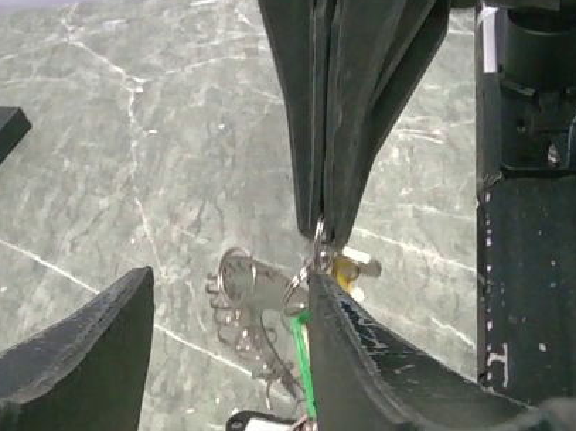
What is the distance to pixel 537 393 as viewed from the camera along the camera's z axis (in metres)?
0.33

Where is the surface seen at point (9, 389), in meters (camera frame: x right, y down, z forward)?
(-0.036, 0.022, 0.076)

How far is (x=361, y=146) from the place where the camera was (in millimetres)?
168

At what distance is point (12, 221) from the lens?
1.679 feet

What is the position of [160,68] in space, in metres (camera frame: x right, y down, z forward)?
(-0.132, -0.151, 0.621)

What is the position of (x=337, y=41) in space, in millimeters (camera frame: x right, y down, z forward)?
(12, -42, 146)

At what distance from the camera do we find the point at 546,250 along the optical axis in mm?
382

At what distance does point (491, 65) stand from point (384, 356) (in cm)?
46.3

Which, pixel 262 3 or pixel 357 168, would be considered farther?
pixel 357 168

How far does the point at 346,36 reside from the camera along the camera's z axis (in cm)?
14.4

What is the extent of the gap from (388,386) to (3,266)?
1.523ft

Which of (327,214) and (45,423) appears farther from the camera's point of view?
(327,214)

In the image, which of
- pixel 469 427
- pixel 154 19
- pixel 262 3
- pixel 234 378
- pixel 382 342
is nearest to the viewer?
pixel 469 427

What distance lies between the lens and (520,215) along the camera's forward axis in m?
0.40

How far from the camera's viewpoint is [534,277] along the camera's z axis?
1.222 ft

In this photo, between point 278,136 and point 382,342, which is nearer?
point 382,342

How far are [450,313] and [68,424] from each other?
311 mm

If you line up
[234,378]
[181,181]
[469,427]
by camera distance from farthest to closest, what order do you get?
[181,181], [234,378], [469,427]

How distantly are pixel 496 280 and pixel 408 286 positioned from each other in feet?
0.17

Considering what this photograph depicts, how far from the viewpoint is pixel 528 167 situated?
41.8 centimetres

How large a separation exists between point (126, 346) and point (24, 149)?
51.3cm

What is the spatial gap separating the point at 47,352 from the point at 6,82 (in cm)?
67.0

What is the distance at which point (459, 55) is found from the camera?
0.53 m
